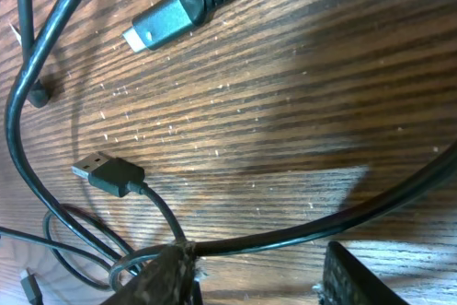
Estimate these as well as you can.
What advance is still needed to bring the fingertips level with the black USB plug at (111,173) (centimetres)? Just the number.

4

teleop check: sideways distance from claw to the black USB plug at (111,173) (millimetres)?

66 left

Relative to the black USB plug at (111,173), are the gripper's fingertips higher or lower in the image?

lower

